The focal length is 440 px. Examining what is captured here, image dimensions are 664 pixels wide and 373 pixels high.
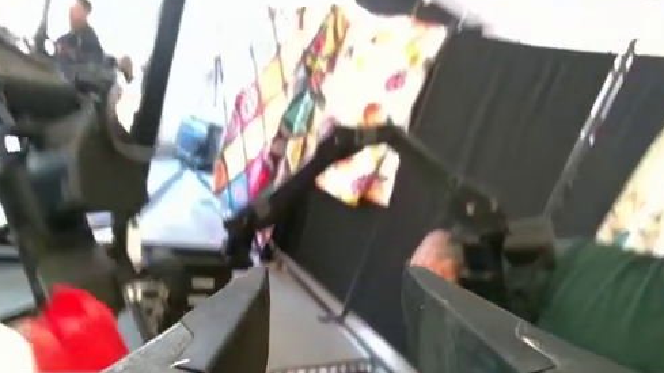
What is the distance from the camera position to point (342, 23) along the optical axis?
292.7 centimetres

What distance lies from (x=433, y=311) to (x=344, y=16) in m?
3.045

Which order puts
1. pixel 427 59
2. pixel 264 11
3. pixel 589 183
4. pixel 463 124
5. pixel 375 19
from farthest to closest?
pixel 264 11
pixel 375 19
pixel 427 59
pixel 463 124
pixel 589 183

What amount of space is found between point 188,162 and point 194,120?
0.521 metres

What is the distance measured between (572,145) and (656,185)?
339 mm

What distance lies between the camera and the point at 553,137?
1849mm

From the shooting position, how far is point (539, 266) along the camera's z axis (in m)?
0.692

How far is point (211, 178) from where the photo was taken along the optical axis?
4.596 meters

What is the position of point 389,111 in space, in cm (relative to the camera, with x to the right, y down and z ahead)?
(32.1, -42.7, 260.1)

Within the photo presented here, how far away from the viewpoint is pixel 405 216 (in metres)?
2.527

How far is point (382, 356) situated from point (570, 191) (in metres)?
1.309

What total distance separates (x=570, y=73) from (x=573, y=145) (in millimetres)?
290

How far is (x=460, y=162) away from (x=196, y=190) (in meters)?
2.826

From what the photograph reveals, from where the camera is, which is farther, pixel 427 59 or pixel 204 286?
pixel 427 59

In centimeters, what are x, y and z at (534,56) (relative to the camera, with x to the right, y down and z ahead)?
(85.2, -55.0, 196.4)

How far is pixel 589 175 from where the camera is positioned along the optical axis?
172.4cm

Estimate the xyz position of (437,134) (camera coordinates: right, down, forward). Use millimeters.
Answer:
(535, -260, 2318)

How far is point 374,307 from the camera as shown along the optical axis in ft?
8.713

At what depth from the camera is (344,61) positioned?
2890 millimetres

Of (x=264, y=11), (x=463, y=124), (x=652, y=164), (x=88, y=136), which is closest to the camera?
(x=88, y=136)

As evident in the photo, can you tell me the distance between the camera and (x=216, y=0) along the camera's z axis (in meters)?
4.542

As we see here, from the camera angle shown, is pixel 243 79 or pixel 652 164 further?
pixel 243 79

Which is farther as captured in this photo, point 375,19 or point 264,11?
point 264,11
